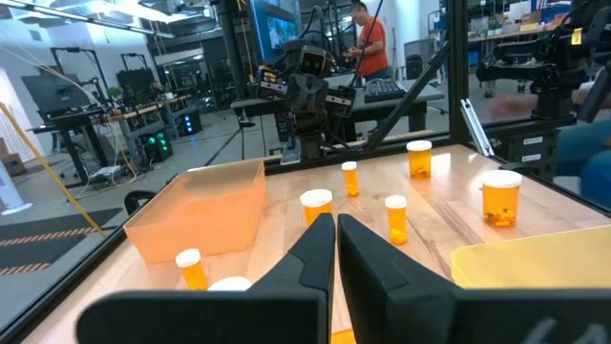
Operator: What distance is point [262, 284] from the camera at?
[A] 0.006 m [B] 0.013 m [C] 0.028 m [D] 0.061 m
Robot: D
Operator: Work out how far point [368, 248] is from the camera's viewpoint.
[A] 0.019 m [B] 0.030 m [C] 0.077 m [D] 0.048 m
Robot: C
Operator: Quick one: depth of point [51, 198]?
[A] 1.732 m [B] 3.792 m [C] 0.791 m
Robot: B
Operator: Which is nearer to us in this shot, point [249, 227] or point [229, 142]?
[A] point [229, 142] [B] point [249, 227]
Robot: B
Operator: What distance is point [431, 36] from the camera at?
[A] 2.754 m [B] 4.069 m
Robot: B
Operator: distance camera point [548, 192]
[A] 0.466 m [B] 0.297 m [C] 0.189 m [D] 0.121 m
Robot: A
